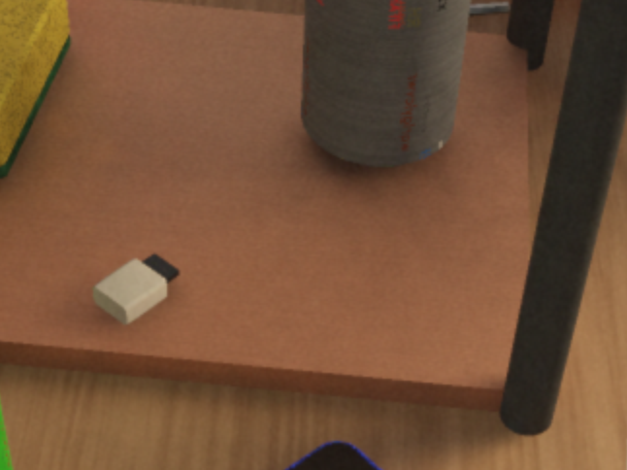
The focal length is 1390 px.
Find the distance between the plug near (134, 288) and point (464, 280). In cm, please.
13.1cm
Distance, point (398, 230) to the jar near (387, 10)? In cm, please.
9.2cm
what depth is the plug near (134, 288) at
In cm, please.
53.4cm
